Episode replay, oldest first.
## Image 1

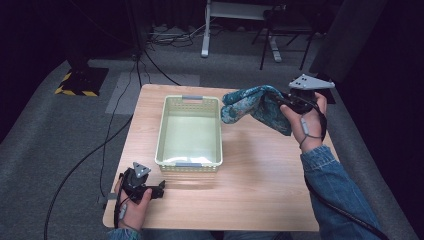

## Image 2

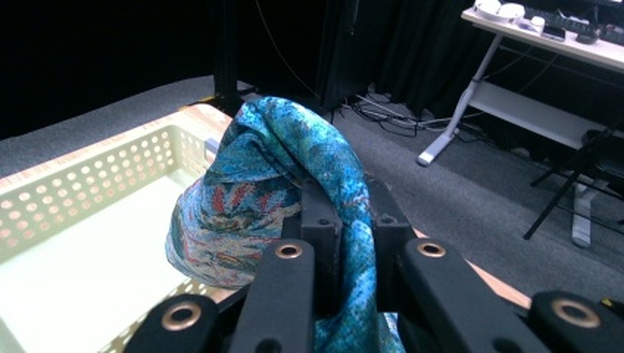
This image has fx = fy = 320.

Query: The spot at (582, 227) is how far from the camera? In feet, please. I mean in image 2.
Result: 4.8 feet
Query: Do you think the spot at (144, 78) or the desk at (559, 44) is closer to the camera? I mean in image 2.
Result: the desk at (559, 44)
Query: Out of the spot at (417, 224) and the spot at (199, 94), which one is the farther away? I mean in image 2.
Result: the spot at (199, 94)
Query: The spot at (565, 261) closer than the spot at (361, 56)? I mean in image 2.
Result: yes
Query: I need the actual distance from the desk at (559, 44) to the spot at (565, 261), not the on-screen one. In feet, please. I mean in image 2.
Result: 2.9 feet
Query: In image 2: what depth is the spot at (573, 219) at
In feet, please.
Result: 5.0 feet
